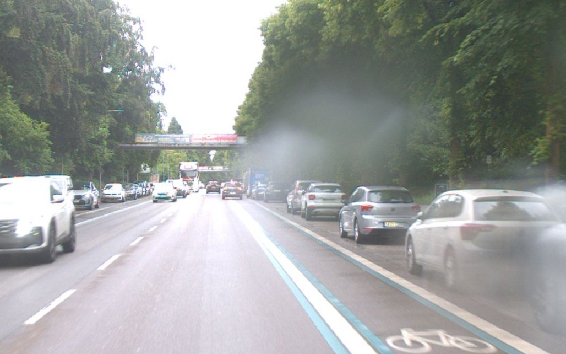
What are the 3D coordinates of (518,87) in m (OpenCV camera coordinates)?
(7.98, -2.87, 30.55)

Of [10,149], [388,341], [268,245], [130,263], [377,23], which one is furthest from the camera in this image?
[10,149]

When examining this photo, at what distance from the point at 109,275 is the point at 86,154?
49407 mm

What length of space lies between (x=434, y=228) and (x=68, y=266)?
6715 mm

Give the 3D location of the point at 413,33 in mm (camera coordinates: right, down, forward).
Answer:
(3898, -4087, 26753)

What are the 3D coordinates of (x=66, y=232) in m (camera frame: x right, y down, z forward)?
(-4.62, 1.14, 18.76)

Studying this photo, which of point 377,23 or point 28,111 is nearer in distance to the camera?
point 377,23

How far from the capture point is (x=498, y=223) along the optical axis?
41.6 feet

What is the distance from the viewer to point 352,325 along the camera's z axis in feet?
31.4

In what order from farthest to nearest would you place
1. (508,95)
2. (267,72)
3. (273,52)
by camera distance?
1. (267,72)
2. (273,52)
3. (508,95)

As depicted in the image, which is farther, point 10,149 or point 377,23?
point 10,149

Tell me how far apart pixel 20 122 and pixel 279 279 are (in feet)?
134

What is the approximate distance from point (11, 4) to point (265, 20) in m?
12.5

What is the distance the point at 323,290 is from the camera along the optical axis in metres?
12.7

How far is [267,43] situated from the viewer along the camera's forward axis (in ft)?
147

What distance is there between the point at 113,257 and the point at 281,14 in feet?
93.6

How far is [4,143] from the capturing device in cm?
5263

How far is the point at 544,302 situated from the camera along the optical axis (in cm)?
990

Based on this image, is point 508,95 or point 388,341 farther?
point 508,95

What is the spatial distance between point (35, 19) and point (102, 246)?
17659 mm

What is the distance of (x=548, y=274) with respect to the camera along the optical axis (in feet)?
31.9

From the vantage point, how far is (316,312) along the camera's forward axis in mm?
10732

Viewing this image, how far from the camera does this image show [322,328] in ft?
30.4
